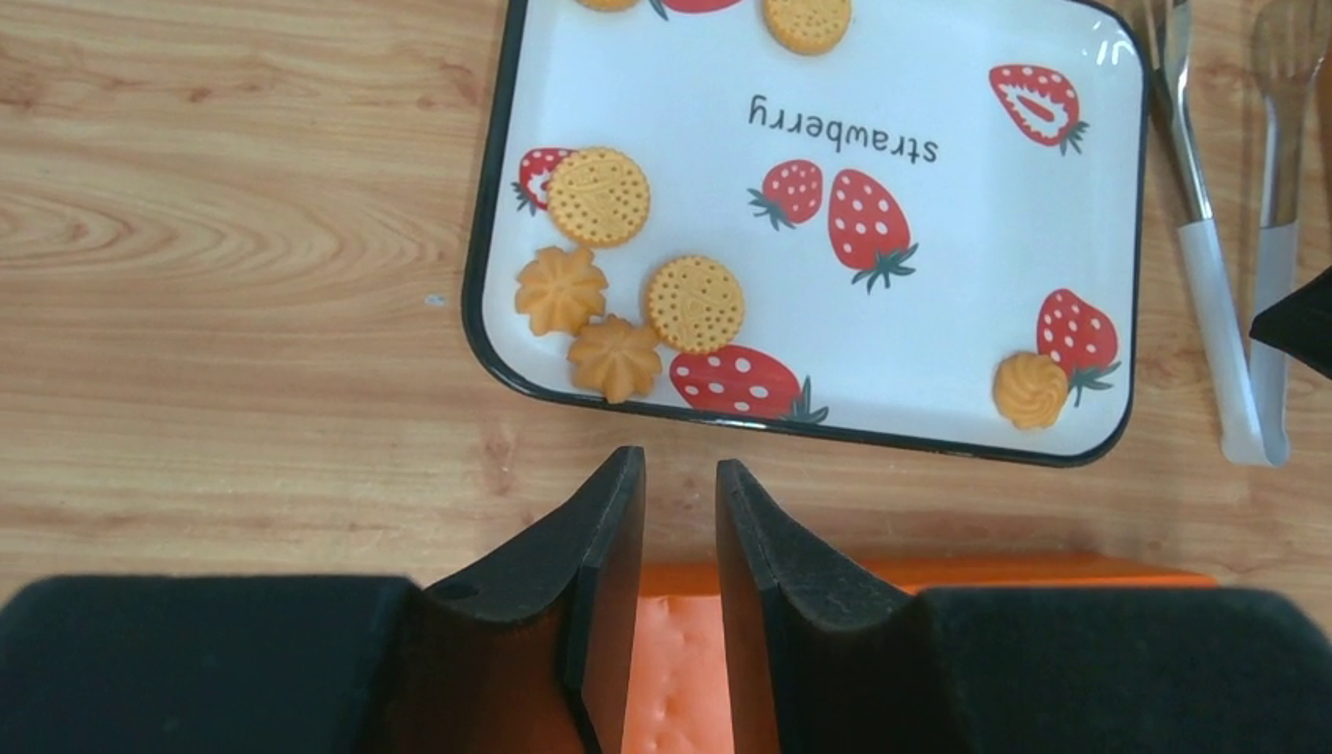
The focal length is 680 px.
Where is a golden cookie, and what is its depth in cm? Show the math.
Position in the image: (599, 195)
Endpoints: (548, 197), (649, 197)
Span in pixels = 649 - 548 = 101 px
Real span ~ 4.8 cm
Depth = focal length * real span / span in pixels = 680 * 4.8 / 101 = 32.3 cm
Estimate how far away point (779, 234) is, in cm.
34.7
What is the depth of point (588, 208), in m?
0.319
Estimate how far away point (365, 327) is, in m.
0.306
